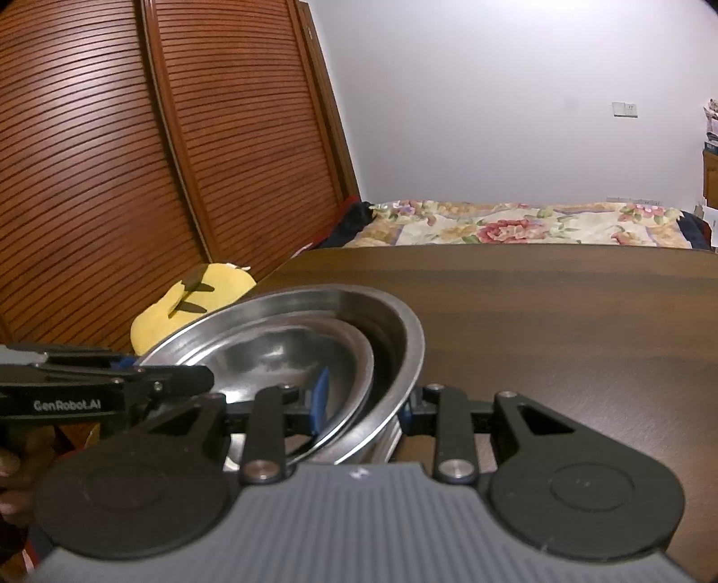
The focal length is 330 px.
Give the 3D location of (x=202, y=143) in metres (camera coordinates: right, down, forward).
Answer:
(-0.481, -0.455, 0.843)

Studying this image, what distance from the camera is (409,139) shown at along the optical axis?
2.119m

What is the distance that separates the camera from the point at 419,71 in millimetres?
1811

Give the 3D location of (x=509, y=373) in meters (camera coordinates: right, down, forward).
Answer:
(0.111, 0.060, 0.229)

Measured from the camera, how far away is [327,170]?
1.378 m

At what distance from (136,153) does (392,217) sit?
40.76 inches

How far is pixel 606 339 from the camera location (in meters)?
0.221

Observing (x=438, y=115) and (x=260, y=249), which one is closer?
(x=260, y=249)

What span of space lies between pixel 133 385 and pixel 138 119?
3.012ft

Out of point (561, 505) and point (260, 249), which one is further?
point (260, 249)

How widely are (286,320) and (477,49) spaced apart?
7.157ft

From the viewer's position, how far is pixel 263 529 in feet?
0.132

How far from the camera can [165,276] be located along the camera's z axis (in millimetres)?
822

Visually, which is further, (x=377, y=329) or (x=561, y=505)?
(x=377, y=329)

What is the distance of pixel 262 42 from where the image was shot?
961mm

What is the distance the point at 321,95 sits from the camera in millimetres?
1251

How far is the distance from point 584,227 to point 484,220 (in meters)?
0.416
